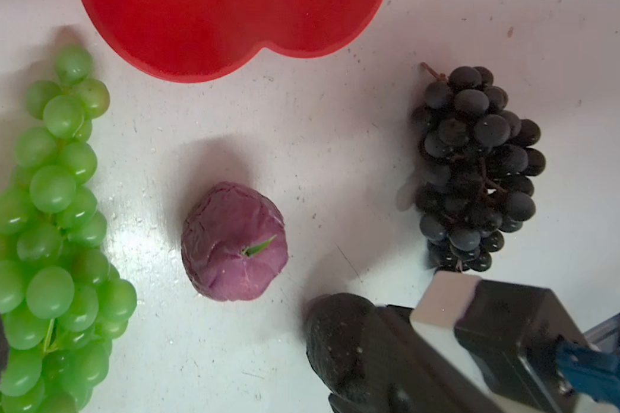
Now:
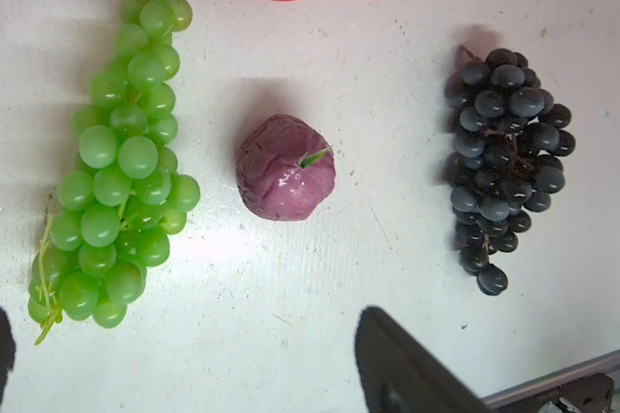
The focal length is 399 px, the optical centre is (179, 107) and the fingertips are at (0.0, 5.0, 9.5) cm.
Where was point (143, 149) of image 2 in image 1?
[56, 283]
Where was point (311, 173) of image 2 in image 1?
[258, 259]
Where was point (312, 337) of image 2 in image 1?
[286, 384]
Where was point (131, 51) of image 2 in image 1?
[35, 163]
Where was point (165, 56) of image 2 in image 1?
[77, 159]
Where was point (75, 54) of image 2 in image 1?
out of view
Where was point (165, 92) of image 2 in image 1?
[84, 197]
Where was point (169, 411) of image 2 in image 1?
out of view
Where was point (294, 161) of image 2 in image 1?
[238, 251]
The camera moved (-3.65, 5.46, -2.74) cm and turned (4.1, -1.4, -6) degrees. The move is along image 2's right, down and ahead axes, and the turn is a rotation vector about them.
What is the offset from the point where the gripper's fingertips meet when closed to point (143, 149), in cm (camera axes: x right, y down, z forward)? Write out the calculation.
Same point in image 1: (56, 283)
Lens distortion: small
Without the rotation = (56, 283) rotated by (-4.1, 1.4, 6) degrees = (43, 303)
Disparity in y = 303 - 149 = 154 px
Pixels from centre = 303 - 107 = 196 px
Depth = (focal length × move down - pixels from centre × move ahead) / disparity = (399 × 5.46 - 196 × (-2.74)) / 154 = (2178.54 - (-537.04)) / 154 = 2715.58 / 154 = 17.6 cm
Right of the camera ≈ -1.6 cm
Down from the camera ≈ 1.7 cm
Offset = (right, down, depth) - fingertips = (-1.6, 1.7, 17.6) - (0.0, 5.0, 9.5) = (-1.6, -3.3, 8.1) cm
Between the fingers? no
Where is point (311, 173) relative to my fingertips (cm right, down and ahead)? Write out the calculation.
Same point in image 1: (258, 259)
Lens distortion: small
Without the rotation = (258, 259) rotated by (-4.1, 1.4, 6) degrees = (252, 302)
Disparity in y = 302 - 173 = 129 px
Pixels from centre = 302 - 107 = 195 px
Depth = (focal length × move down - pixels from centre × move ahead) / disparity = (399 × 5.46 - 195 × (-2.74)) / 129 = (2178.54 - (-534.3)) / 129 = 2712.84 / 129 = 21.0 cm
Right of the camera ≈ 6.9 cm
Down from the camera ≈ 3.3 cm
Offset = (right, down, depth) - fingertips = (6.9, 3.3, 21.0) - (0.0, 5.0, 9.5) = (6.9, -1.7, 11.5) cm
Between the fingers? no
